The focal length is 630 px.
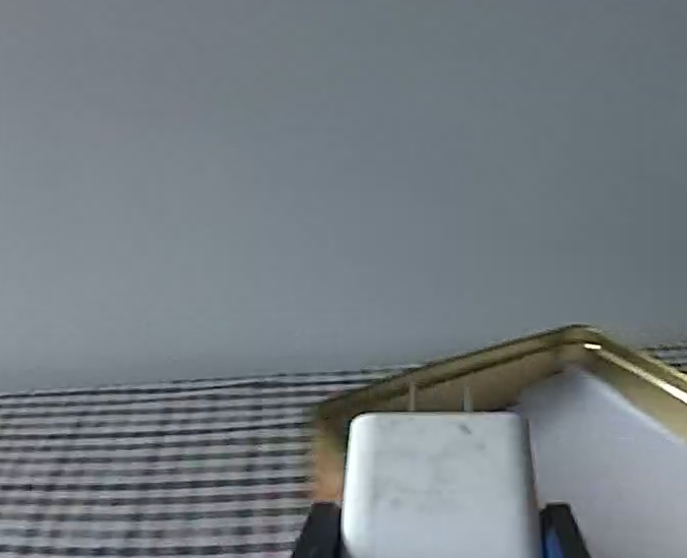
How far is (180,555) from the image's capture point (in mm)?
255

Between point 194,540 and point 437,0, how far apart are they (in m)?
0.32

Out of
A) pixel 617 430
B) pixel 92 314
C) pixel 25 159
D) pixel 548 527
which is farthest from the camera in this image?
pixel 92 314

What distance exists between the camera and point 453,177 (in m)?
0.39

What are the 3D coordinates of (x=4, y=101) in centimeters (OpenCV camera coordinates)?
(-21.4, -11.6, 33.8)

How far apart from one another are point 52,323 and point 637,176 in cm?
41.4

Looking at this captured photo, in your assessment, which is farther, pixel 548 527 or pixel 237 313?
pixel 237 313

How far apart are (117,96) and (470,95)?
21.3 centimetres

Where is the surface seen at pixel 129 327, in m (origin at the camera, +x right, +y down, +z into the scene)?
(-0.143, 0.029, 0.399)

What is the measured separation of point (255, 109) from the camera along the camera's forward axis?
36.0 centimetres

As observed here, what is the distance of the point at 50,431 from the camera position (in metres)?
0.34

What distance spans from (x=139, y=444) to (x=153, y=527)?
70mm

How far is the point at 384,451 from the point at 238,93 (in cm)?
28.8

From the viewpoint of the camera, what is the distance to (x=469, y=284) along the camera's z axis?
416mm

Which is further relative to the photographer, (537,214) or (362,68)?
(537,214)

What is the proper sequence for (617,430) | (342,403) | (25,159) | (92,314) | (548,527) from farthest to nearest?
(92,314), (25,159), (617,430), (342,403), (548,527)

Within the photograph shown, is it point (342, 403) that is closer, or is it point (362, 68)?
point (342, 403)

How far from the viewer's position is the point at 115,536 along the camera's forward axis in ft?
0.87

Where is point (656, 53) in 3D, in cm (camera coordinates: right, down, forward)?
(20.4, -16.1, 36.6)

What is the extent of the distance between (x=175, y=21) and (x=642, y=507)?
1.202 feet

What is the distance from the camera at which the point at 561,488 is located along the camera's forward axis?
0.28 m

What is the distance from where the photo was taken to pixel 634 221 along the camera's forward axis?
41.1 centimetres

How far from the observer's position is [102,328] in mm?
396
